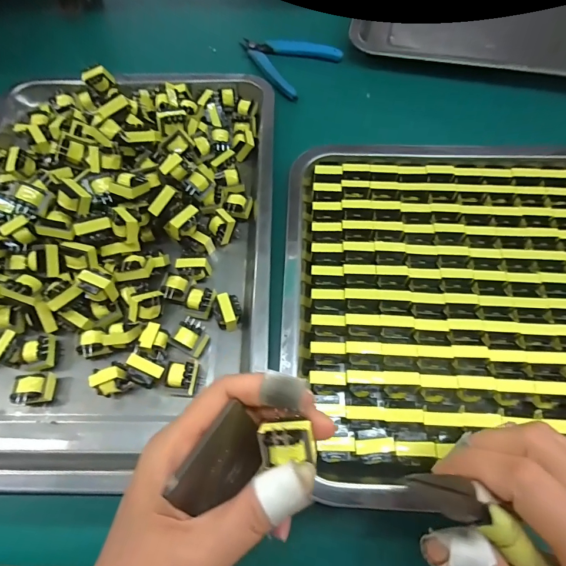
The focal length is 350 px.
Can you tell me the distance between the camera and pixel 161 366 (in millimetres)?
251

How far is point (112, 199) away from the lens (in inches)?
10.70

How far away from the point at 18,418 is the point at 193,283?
156mm

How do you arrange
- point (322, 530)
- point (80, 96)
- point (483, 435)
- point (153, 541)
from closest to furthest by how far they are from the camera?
1. point (153, 541)
2. point (483, 435)
3. point (322, 530)
4. point (80, 96)

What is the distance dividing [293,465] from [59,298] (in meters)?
0.20

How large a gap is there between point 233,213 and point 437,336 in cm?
18.7

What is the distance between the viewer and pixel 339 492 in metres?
0.21

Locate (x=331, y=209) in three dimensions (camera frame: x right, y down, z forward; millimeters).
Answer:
(41, -62, 298)

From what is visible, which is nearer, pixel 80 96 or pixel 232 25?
pixel 80 96

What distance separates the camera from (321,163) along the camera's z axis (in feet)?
1.05

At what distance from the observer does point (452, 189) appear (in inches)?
11.98

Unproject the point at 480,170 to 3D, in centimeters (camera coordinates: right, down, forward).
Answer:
(17.4, -9.9, 31.1)

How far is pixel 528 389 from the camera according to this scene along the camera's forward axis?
22.9 cm

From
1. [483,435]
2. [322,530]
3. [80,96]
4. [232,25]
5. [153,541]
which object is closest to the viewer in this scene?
[153,541]

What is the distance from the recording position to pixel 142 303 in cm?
25.7

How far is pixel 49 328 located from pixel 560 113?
64.2 centimetres

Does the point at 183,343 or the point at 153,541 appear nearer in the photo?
the point at 153,541

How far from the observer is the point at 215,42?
29.41 inches

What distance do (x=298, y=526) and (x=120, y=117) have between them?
33.6 centimetres

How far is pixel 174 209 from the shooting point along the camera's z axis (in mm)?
277

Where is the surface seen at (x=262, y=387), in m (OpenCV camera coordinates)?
(-0.010, 0.050, 0.168)

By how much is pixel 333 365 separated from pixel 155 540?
141mm

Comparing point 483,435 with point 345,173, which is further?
point 345,173
